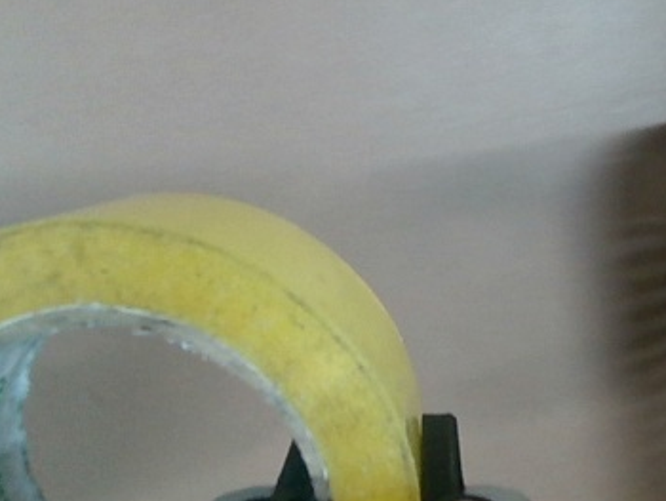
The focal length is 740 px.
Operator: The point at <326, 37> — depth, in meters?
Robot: I'd say 0.293 m.
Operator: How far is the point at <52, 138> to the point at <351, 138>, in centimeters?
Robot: Close to 11.5 cm.
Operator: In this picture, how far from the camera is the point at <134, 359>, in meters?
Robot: 0.312 m from the camera.
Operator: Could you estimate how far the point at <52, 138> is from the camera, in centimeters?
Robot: Close to 29.6 cm.
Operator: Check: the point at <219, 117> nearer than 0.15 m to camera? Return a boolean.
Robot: false
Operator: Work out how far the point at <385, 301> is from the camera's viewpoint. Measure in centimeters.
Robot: Depth: 31.3 cm.
